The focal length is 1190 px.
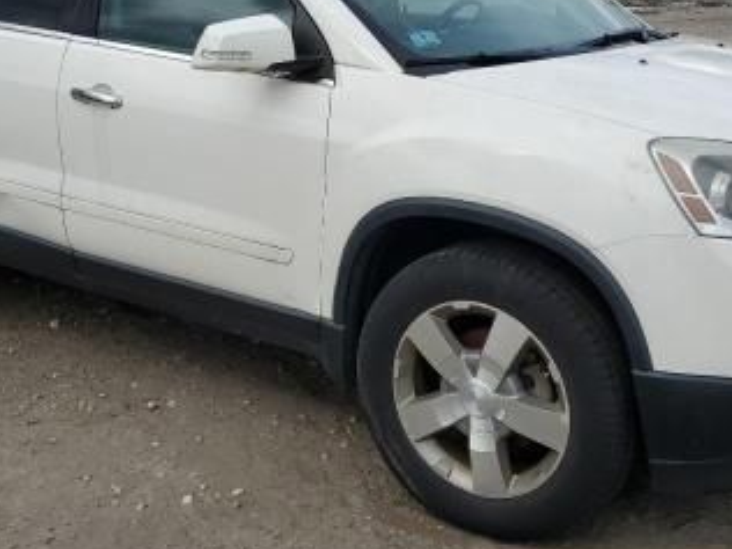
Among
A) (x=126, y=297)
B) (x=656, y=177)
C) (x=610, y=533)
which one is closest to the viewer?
(x=656, y=177)

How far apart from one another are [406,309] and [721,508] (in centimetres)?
110

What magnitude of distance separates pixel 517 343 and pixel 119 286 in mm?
1520

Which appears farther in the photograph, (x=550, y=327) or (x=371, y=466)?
(x=371, y=466)

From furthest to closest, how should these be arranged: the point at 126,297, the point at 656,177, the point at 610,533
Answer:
the point at 126,297 → the point at 610,533 → the point at 656,177

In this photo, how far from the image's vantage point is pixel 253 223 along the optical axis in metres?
3.49

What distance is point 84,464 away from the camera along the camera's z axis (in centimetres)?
369

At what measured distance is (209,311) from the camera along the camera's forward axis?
372 centimetres

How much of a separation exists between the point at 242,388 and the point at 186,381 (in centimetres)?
21

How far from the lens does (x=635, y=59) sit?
3587 mm

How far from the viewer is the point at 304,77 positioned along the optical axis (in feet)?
11.0

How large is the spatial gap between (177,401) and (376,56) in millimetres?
1487

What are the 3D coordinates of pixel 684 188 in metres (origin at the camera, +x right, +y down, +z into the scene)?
(0.75, -0.20, 2.79)

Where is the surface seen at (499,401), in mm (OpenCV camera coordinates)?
(346, 329, 3111)

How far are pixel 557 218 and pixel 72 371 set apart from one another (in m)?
2.17

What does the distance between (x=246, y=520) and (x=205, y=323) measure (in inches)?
27.1

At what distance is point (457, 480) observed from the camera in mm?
3271

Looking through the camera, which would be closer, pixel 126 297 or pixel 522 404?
pixel 522 404

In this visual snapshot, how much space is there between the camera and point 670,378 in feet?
9.26

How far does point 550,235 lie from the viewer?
9.52 ft

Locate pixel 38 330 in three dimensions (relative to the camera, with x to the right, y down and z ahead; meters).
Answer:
(-1.31, 0.22, 4.73)

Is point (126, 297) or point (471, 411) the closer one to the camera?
point (471, 411)

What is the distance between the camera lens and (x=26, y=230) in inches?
163
